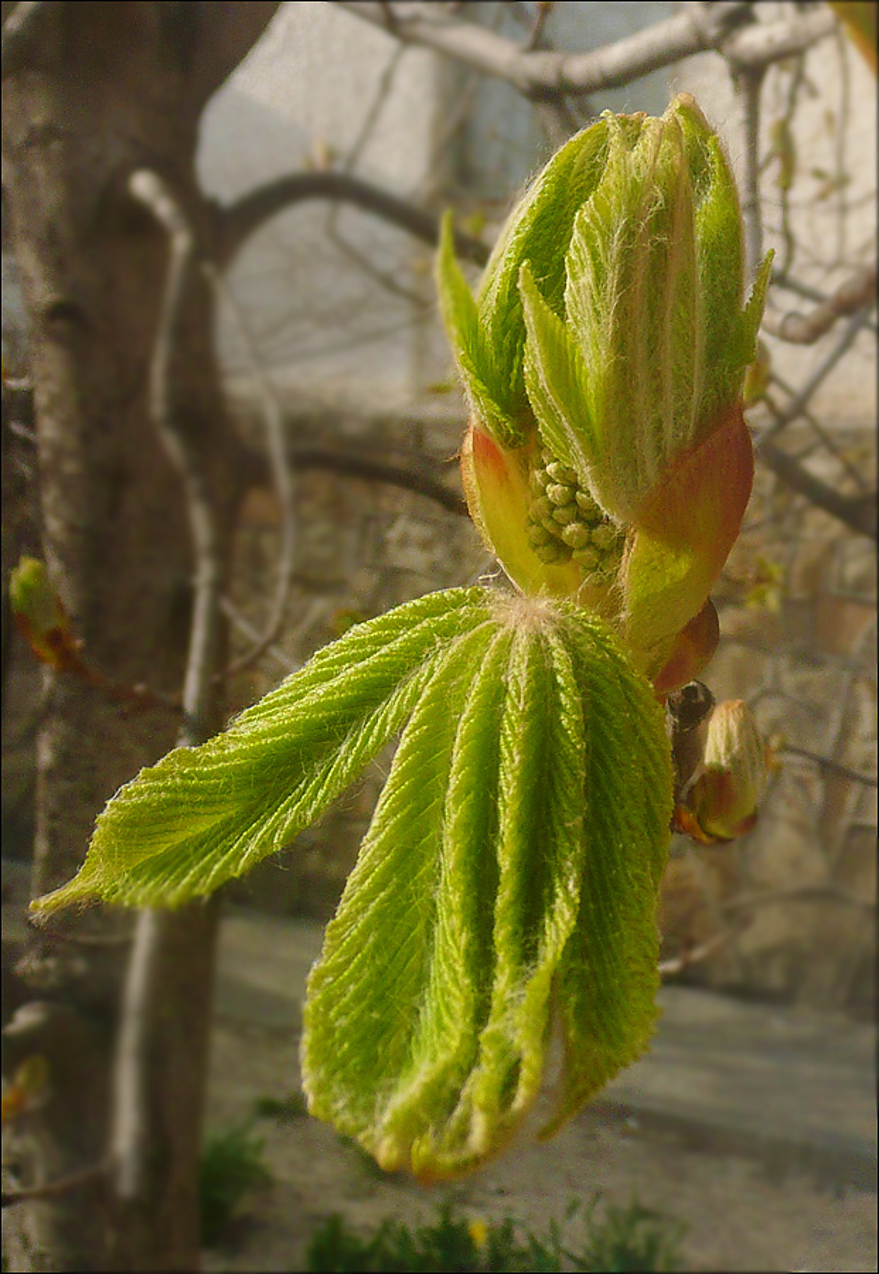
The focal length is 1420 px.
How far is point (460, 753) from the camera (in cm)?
12.7
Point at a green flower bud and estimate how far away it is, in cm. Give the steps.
Position in the image: (613, 375)
Opposite edges: (617, 116), (639, 660)
Apparent span = √((639 − 617)² + (660 − 116)²) = 544 px
Real span ≈ 5.1 cm
Depth = focal length × real span ÷ apparent span = 1420 × 5.1 ÷ 544 = 13.3 cm
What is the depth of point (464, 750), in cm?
12.7
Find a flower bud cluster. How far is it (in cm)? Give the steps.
Position in the image: (571, 523)
Opposite edges: (535, 466), (607, 581)
Apparent span = √((607 − 535)² + (581 − 466)²) = 136 px
Real span ≈ 1.3 cm
Depth = focal length × real span ÷ apparent span = 1420 × 1.3 ÷ 136 = 13.6 cm
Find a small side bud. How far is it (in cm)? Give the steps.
Position in the image: (726, 777)
Opposite edges: (709, 842), (743, 701)
Apparent span = √((743 − 709)² + (842 − 701)²) = 145 px
Real span ≈ 1.7 cm
Depth = focal length × real span ÷ apparent span = 1420 × 1.7 ÷ 145 = 16.6 cm
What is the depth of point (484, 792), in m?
0.127
